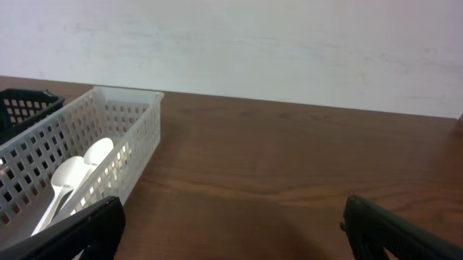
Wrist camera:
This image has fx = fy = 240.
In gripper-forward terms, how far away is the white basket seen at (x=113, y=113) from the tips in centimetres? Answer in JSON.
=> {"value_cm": 30.4}
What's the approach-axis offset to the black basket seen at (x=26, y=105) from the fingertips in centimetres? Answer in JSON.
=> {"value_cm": 27.6}
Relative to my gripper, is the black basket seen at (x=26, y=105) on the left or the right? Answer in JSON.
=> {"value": "left"}
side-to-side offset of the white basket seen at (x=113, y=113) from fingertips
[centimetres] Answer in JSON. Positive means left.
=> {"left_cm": 20.2}
